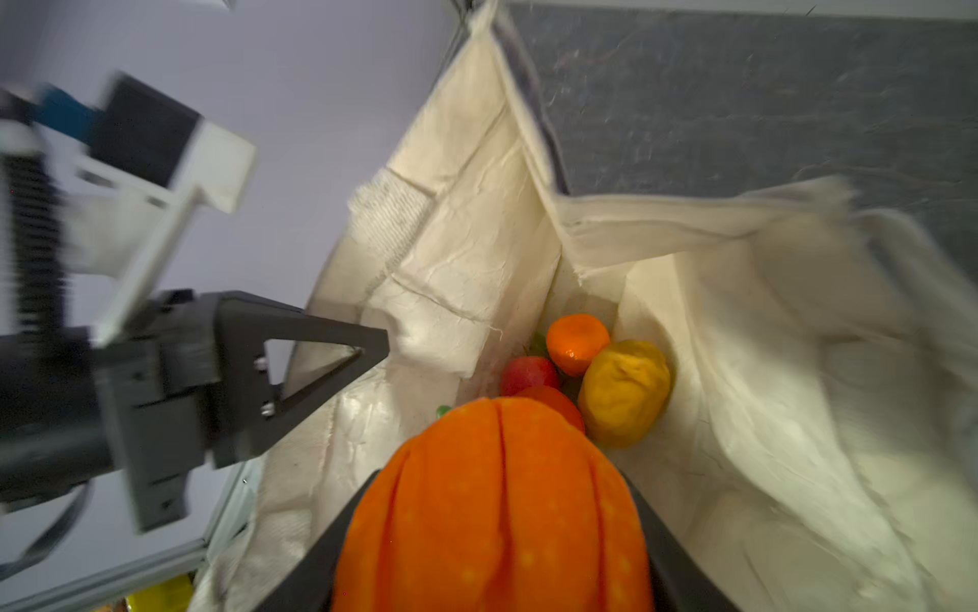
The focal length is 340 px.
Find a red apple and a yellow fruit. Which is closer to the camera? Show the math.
Red apple: pixel (527, 373), depth ≈ 32.3 cm
Yellow fruit: pixel (626, 385), depth ≈ 26.0 cm
Compare the depths: 26.0 < 32.3
Closer: yellow fruit
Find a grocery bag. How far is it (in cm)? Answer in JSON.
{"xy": [456, 247], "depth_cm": 18.8}
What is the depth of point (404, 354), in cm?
21.8
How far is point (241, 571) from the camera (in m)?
0.16
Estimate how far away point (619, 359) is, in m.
0.27
